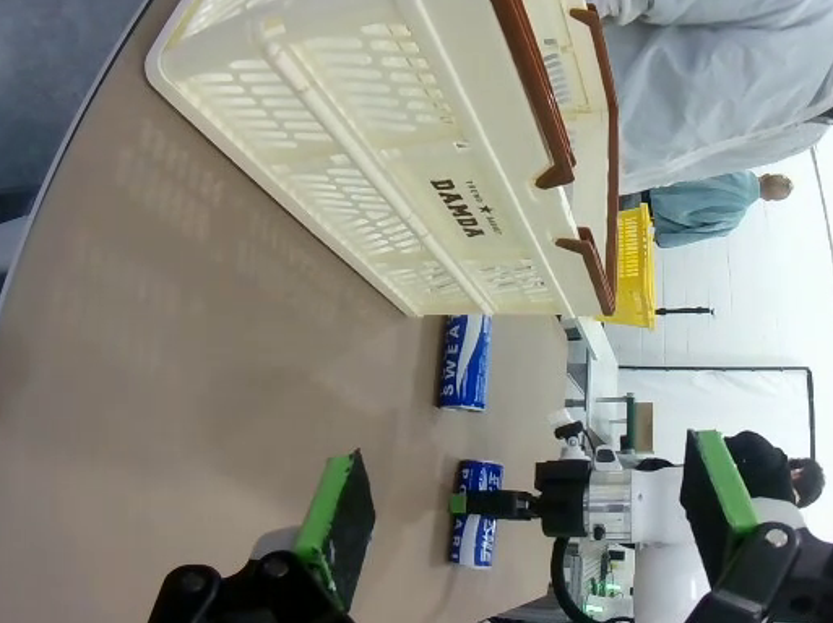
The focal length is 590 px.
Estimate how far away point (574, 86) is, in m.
0.59
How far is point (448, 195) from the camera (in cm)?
37.2
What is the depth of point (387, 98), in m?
0.28
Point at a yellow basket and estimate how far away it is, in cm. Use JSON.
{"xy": [634, 309], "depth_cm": 157.1}
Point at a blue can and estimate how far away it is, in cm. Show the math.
Position in the image: (465, 352)
Edge pixels: (442, 361), (487, 363)
Size in pixels = sqrt((487 - 442)**2 + (363 - 361)**2) = 45 px
True size ~ 5.1 cm
Depth = focal length * true size / size in pixels = 590 * 5.1 / 45 = 66.9 cm
